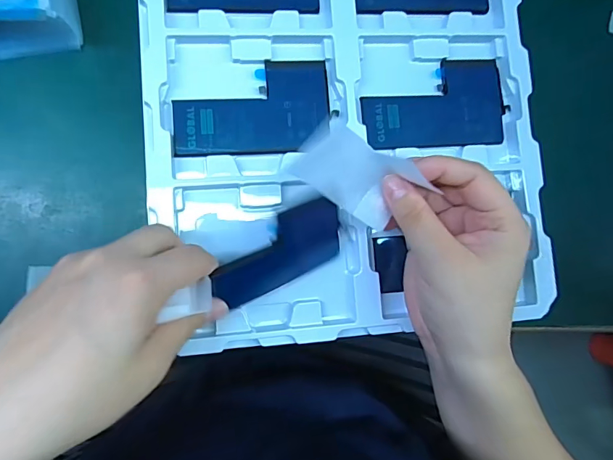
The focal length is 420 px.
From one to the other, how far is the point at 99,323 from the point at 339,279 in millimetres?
167

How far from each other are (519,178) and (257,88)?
0.20m

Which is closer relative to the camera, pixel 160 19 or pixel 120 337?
pixel 120 337

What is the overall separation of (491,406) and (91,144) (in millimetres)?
306

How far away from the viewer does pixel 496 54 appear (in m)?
0.33

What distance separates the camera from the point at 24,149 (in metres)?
0.27

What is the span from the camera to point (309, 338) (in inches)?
11.15

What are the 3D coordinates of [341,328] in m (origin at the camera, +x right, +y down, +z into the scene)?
(0.022, 0.065, 0.287)

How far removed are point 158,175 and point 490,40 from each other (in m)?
0.27

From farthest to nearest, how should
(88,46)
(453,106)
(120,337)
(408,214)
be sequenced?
(453,106) → (88,46) → (408,214) → (120,337)

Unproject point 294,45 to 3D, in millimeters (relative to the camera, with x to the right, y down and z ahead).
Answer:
(-9, -132, 291)

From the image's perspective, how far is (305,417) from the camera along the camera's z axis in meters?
0.29

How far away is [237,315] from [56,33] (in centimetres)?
23.3

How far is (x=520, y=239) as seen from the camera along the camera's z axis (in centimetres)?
24.9

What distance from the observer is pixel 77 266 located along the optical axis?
19.2cm

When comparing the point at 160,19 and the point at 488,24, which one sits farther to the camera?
the point at 488,24

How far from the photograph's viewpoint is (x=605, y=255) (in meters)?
0.41

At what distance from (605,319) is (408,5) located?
33.2cm

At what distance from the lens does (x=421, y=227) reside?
9.64 inches

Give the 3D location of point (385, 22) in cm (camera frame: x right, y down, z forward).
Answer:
(5.7, -15.4, 30.5)

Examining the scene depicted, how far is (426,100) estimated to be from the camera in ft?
1.03

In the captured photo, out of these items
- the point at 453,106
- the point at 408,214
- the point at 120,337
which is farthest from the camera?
the point at 453,106

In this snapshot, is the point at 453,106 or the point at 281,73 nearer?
the point at 281,73
